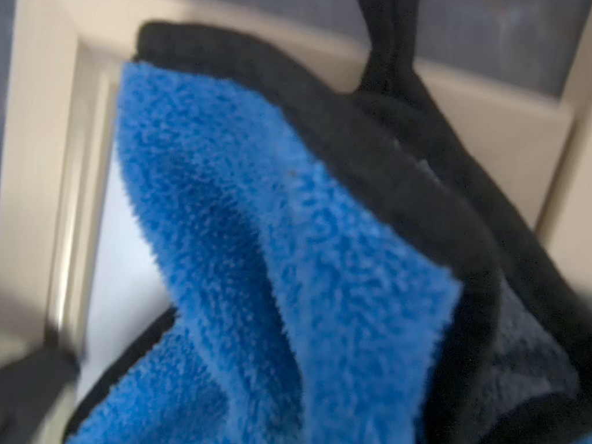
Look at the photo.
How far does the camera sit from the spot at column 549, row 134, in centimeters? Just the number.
8.1
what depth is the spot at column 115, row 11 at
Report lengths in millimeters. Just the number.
107
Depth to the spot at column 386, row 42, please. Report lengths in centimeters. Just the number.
9.1
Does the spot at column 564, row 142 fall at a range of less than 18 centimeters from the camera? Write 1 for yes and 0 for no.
1
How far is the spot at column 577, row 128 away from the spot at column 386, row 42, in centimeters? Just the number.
4.8
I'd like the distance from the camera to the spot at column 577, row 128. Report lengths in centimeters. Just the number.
7.9
